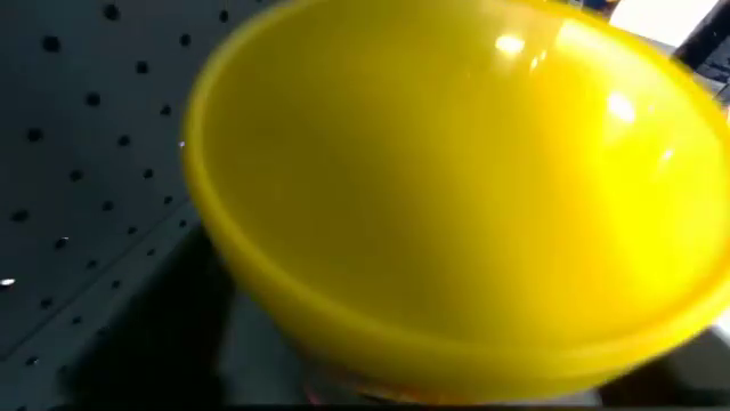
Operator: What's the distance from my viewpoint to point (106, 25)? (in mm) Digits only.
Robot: 155
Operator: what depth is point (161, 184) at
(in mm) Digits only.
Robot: 215
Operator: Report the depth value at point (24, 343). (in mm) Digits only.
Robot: 191
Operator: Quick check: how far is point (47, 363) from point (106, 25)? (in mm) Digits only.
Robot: 184
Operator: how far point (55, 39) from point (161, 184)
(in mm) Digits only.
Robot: 88
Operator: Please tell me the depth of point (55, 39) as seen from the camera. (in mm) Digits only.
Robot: 142
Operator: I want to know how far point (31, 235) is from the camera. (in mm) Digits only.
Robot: 168
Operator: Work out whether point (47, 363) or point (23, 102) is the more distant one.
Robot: point (47, 363)
